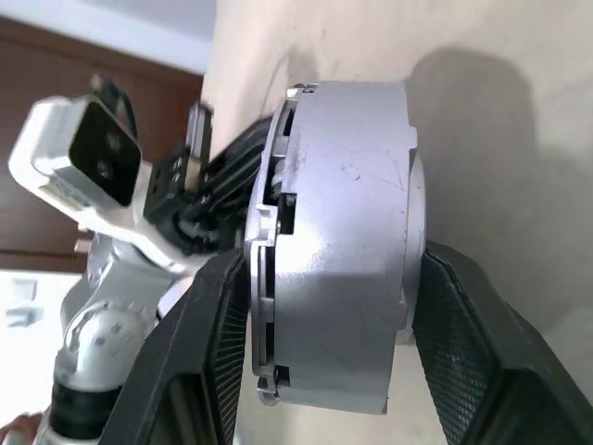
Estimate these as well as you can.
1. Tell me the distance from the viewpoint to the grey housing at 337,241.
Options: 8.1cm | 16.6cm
8.1cm
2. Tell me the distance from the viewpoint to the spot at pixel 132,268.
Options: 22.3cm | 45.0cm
22.3cm
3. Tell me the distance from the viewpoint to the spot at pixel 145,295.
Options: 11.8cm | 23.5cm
23.5cm
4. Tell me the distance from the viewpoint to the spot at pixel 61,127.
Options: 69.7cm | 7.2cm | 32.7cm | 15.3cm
15.3cm
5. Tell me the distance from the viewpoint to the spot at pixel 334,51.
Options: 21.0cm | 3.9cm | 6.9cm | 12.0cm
21.0cm
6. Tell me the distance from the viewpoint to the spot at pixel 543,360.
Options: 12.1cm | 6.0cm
6.0cm
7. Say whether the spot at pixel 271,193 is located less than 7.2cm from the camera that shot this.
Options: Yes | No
No
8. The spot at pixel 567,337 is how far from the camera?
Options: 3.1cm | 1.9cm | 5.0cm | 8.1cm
8.1cm
